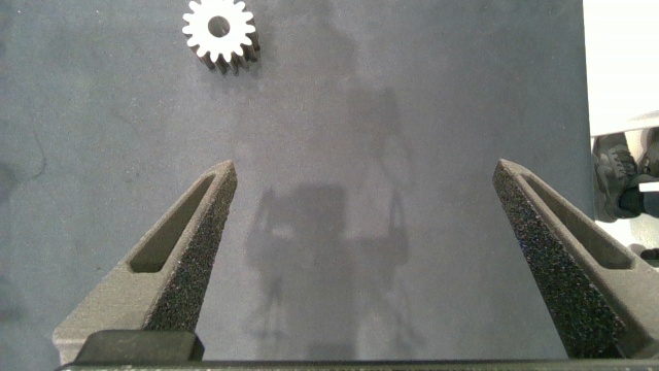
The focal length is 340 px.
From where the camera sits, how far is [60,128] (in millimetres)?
252

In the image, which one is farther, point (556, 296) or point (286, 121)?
point (286, 121)

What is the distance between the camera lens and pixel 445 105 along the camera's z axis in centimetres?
28.5

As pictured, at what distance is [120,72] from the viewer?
0.26 m

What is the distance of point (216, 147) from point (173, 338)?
21.9cm

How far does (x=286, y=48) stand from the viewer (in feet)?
0.89

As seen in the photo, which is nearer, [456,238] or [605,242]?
[605,242]

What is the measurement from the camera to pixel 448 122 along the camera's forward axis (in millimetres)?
285

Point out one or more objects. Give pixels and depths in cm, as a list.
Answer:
- gear (219, 30): 24.9 cm
- shoe (621, 172): 98.2 cm

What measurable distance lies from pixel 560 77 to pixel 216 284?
0.34 metres

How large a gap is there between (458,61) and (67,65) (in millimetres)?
312

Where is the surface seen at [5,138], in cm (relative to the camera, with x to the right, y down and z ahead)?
(-24.5, -3.5, 24.8)

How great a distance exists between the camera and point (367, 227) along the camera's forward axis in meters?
0.28

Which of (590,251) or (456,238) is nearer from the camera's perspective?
(590,251)

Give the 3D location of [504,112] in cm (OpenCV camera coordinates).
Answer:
(14.8, -6.4, 29.1)

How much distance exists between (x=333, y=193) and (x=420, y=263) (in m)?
0.10

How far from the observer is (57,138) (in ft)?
0.82

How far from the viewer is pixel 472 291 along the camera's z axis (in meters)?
0.29
